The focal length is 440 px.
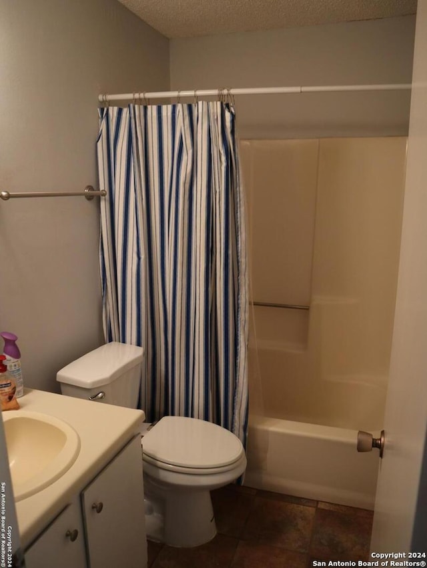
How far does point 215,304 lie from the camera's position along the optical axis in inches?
80.4

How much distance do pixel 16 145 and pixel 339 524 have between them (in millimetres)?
2089

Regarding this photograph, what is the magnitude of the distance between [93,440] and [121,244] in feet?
3.26

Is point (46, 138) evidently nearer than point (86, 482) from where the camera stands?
No

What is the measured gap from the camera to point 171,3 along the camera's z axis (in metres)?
2.08

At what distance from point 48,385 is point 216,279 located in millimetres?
833

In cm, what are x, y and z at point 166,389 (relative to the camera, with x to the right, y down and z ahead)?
(-23, 52, 217)

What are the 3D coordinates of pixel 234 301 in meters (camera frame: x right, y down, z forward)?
(0.10, 0.08, 2.02)

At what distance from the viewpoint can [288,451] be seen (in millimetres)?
2133

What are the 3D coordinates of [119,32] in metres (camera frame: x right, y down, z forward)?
(-0.45, -1.20, 2.09)

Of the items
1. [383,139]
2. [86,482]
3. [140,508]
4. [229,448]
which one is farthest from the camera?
[383,139]

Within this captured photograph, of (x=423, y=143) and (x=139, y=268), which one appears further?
(x=139, y=268)

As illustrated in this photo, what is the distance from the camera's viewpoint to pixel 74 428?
1312 millimetres

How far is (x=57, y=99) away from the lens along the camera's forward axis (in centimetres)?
172

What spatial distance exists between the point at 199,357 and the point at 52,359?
2.10 feet

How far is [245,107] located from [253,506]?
220cm

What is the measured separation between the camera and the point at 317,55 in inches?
96.3

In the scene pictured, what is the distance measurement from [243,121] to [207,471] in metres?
1.98

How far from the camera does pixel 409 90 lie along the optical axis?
228 cm

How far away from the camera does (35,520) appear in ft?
3.14

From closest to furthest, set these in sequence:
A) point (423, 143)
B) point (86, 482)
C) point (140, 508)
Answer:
point (423, 143)
point (86, 482)
point (140, 508)

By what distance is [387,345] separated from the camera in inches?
105

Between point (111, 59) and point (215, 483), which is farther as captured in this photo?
point (111, 59)
